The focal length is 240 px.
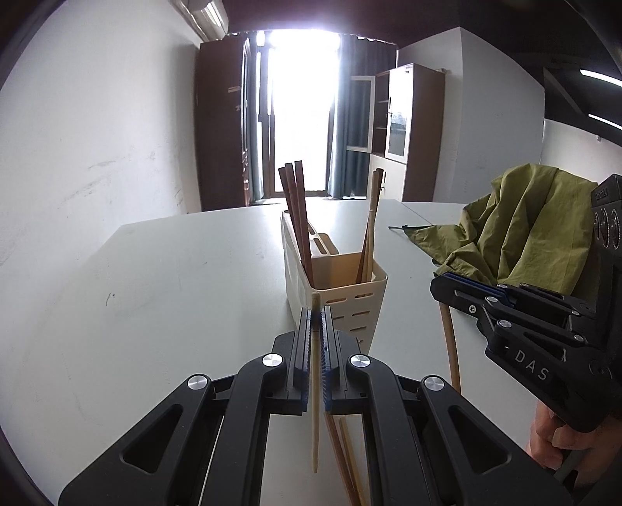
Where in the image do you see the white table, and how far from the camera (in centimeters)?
(156,296), 41.6 centimeters

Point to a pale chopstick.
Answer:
[315, 389]

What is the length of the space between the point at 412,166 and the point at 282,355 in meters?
2.485

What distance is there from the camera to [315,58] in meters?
2.447

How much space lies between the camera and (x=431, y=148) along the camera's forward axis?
2.076m

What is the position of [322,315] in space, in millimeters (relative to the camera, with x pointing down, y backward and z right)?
(28, -115, 3)

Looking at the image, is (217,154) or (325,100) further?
(325,100)

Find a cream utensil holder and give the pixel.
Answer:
[342,296]

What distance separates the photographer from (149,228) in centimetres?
70.2

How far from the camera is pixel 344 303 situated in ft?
0.707

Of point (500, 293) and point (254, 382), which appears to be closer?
point (254, 382)

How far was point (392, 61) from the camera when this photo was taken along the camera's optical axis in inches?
94.34

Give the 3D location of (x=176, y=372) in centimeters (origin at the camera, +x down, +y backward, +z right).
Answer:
(17.0, -28.0, -20.6)

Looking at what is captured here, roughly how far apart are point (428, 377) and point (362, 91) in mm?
3384

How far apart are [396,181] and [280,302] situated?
90.89 inches

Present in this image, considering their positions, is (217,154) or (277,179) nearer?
(217,154)

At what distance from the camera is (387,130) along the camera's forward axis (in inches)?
93.12

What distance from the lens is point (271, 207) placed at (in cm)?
84.7

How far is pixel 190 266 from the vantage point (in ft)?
1.687

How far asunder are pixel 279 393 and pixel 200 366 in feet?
0.985
